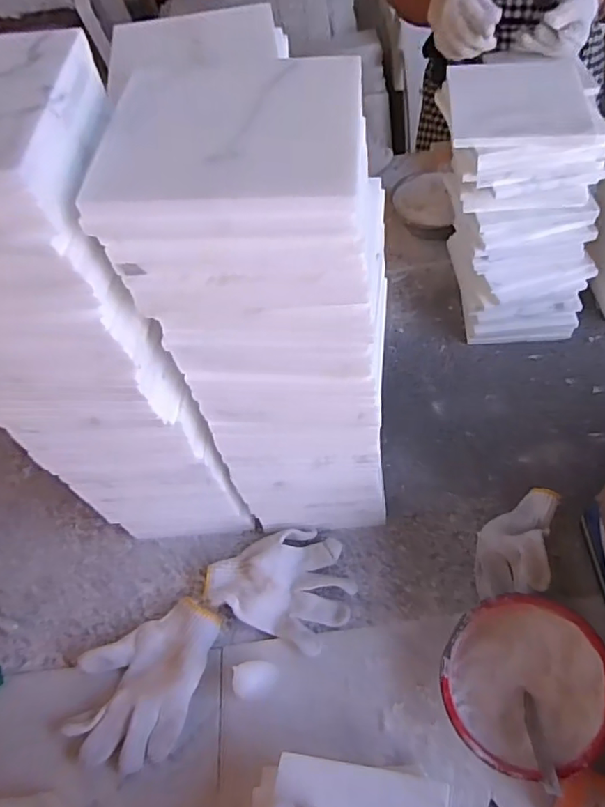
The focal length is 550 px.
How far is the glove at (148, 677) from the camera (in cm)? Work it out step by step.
Edges: (188, 596), (121, 774)
Actual size: about 20.2 cm
Size in pixels = sqrt((188 - 121)^2 + (774 - 596)^2) = 190 px
Distance from the camera = focal length * actual size / size in pixels = 550 * 20.2 / 190 = 58.5 cm
